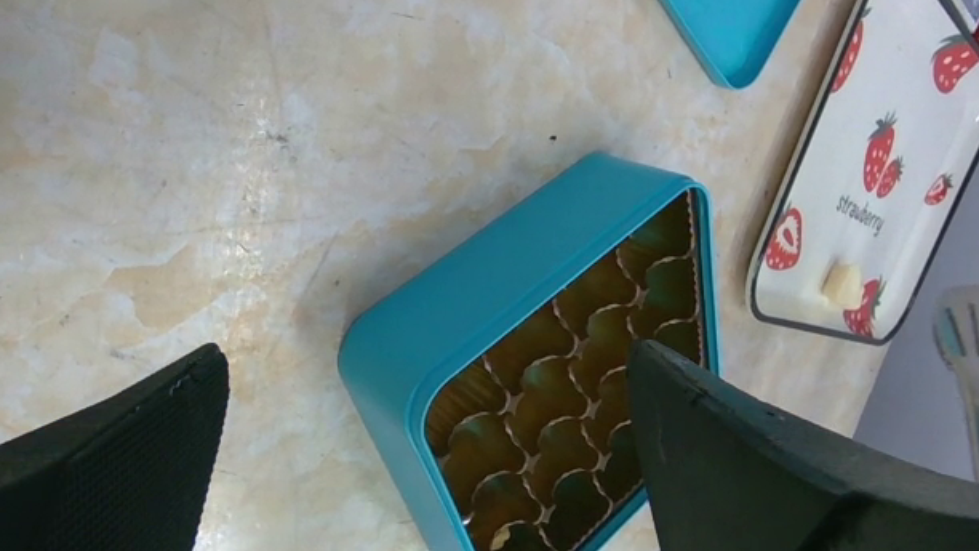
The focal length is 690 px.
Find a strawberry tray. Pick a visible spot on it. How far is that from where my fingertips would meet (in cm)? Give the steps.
Where the fingertips would meet: pixel (427, 359), depth ≈ 14.9 cm
Strawberry tray: pixel (907, 101), depth ≈ 56.1 cm
Forward = object depth - fingertip depth = 56.1 - 14.9 = 41.2 cm
Right of the fingertips ≈ 39.4 cm
Down from the fingertips ≈ -15.7 cm
Total distance = √(forward² + right² + down²) = √(41.2² + 39.4² + (-15.7)²) = 59.1 cm
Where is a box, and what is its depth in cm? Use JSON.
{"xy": [483, 356], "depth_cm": 29.2}
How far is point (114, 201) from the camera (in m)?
0.23
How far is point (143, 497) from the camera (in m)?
0.10
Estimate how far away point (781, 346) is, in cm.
58.0
